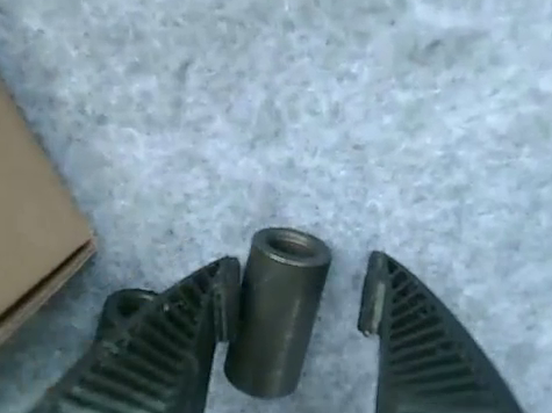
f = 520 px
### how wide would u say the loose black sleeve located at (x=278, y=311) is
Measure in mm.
roughly 16 mm

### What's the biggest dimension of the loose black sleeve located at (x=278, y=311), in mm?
around 37 mm

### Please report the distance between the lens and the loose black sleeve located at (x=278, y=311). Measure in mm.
Maybe 108 mm.

